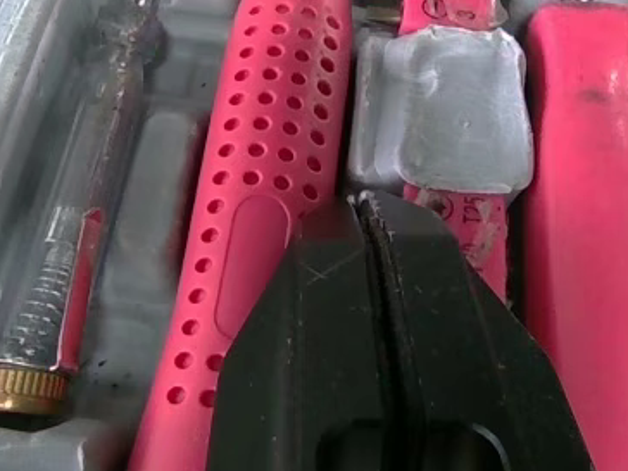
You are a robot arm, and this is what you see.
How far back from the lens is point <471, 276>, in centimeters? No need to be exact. 8 centimeters
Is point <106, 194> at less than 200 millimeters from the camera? Yes
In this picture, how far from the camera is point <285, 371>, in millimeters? 63 millimeters
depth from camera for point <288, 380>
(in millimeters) 62 millimeters
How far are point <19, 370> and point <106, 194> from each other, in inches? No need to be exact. 1 inch
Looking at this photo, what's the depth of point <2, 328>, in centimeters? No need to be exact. 9 centimeters
